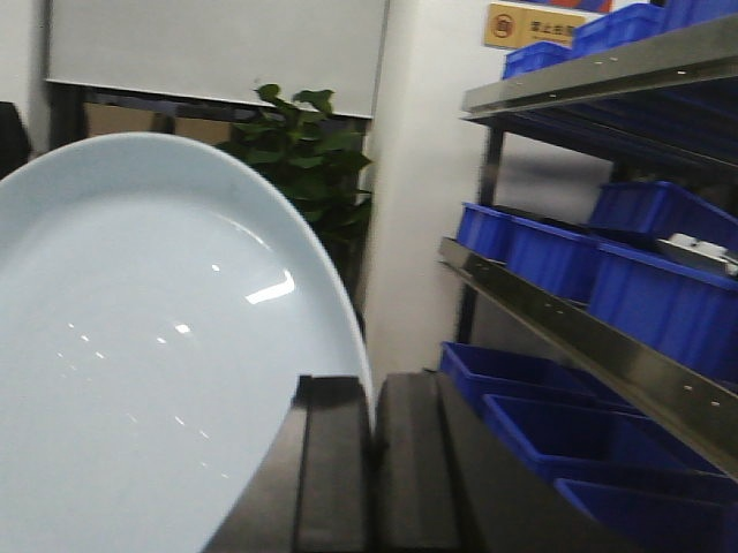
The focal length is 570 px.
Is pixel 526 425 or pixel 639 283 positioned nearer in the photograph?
pixel 639 283

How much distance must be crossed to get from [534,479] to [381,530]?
2.1 centimetres

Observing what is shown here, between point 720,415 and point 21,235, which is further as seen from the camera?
point 720,415

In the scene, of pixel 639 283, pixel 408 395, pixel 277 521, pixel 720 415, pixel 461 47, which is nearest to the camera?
pixel 277 521

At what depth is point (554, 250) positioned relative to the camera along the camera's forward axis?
4.272 feet

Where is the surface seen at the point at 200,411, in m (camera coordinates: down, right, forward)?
(0.048, -0.052, 0.178)

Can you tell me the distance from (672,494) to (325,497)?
1.476 m

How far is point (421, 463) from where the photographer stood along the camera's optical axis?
8.2 centimetres

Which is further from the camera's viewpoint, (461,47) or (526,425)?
(461,47)

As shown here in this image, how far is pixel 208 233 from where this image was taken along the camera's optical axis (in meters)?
0.185

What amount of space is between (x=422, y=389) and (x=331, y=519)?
33mm

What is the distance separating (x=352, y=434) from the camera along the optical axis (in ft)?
0.281

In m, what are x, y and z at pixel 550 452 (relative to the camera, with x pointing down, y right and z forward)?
(0.567, 0.529, 1.662)

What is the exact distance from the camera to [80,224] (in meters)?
0.192

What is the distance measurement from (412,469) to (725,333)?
0.990 metres

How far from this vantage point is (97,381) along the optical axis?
0.601ft

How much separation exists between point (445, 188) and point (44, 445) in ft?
6.829

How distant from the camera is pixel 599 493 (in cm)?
124.0

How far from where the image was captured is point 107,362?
18.3 cm

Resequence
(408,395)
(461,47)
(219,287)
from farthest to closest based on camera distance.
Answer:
(461,47)
(219,287)
(408,395)

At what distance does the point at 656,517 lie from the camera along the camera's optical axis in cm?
125.9

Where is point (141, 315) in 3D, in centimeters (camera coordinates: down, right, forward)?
(1.9, -7.3, 18.4)

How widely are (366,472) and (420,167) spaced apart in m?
2.175
